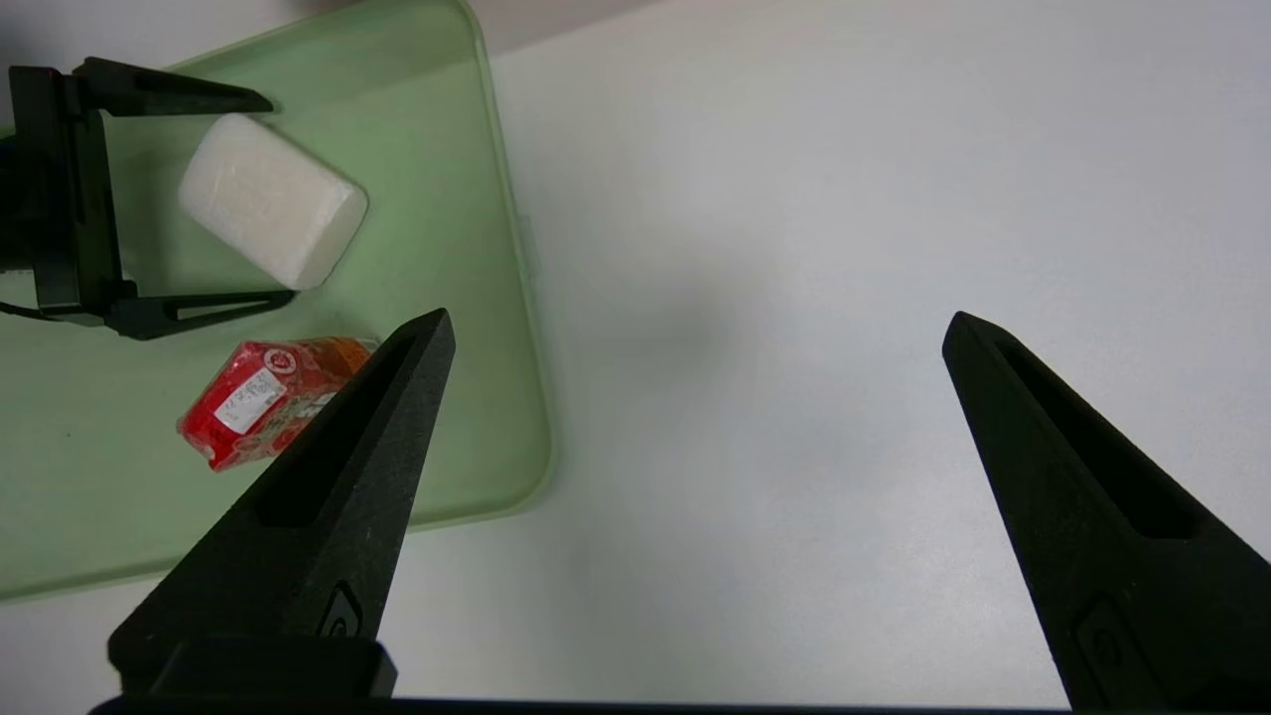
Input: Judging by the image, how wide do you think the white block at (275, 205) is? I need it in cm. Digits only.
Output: 5.9
